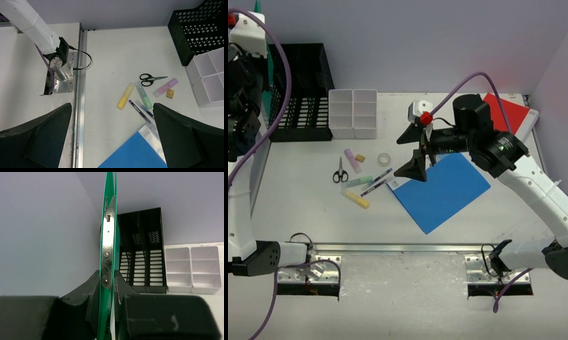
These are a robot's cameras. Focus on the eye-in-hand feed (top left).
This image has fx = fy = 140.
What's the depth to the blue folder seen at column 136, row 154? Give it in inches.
17.4 in
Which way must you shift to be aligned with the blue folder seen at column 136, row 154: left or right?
right
